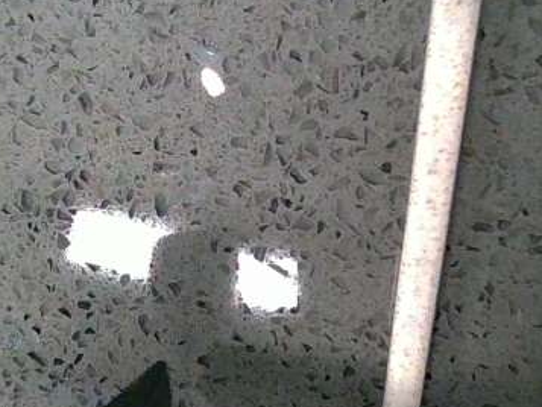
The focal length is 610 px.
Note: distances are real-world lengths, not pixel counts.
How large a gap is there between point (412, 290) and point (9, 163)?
70mm

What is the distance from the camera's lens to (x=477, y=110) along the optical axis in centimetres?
9.0

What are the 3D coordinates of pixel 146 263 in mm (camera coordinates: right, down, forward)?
(-21, 10, 103)

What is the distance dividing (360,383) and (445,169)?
0.038m

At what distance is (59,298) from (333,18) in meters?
0.065

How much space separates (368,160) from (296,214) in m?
0.014

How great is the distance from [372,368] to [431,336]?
0.011m

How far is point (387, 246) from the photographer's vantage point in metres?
0.096

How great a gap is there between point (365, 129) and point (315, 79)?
0.011m

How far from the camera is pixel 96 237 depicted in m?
0.104

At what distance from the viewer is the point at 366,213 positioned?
96mm

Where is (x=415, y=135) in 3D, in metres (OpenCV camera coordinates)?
(0.022, -0.010, 0.092)

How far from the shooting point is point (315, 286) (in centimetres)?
9.9

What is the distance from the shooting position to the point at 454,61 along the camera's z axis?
9.0 cm

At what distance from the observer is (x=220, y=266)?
0.331 ft

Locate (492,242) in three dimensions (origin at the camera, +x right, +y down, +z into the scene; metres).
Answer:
(0.035, 0.006, 0.093)

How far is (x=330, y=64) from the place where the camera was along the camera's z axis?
93 mm

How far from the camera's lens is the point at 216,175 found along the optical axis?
9.9 cm
